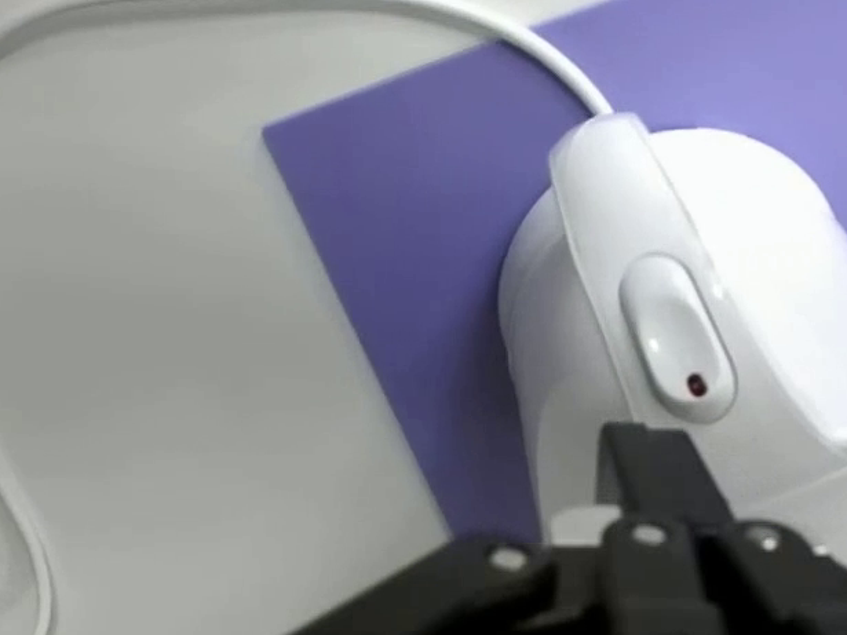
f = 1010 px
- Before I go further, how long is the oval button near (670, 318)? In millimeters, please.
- around 40 mm
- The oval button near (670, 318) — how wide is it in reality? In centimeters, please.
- around 1.6 cm
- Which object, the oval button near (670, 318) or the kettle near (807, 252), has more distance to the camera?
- the kettle
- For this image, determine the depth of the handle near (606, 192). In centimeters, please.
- around 24.5 cm
